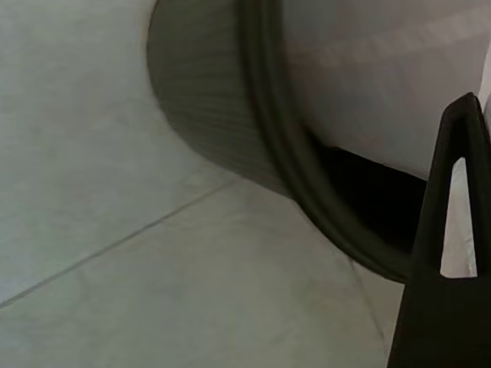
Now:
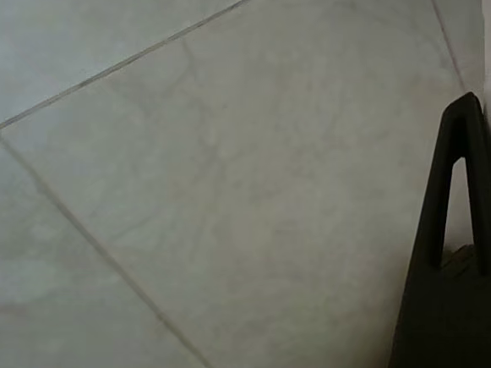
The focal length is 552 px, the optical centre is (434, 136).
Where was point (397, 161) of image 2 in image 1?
[296, 364]
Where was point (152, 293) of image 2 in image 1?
out of view
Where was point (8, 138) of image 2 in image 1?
out of view
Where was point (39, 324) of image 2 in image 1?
out of view
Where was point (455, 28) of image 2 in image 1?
hidden
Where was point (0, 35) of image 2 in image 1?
out of view
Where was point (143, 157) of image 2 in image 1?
out of view
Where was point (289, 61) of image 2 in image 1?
[185, 280]
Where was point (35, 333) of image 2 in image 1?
out of view
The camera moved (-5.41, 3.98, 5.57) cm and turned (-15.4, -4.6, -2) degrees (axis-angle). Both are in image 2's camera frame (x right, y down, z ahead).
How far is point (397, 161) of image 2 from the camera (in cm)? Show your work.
Match in image 1: (296, 364)
Lens distortion: small
Corrected for the turn = (296, 364) rotated by (15.4, 4.6, 2) degrees = (345, 198)
Shift in x = 345 - 397 = -52 px
Pixels from centre = 345 - 434 = -89 px
Depth = (focal length * move right - pixels from centre * move ahead) / shift = (552 * (-5.41) - (-89) * 5.57) / (-52) = (-2986.32 - (-495.73)) / (-52) = -2490.59 / (-52) = 47.9 cm
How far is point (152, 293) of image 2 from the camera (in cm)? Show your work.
Match in image 1: out of view, so can't triangulate
Depth by eye: about 39.5 cm
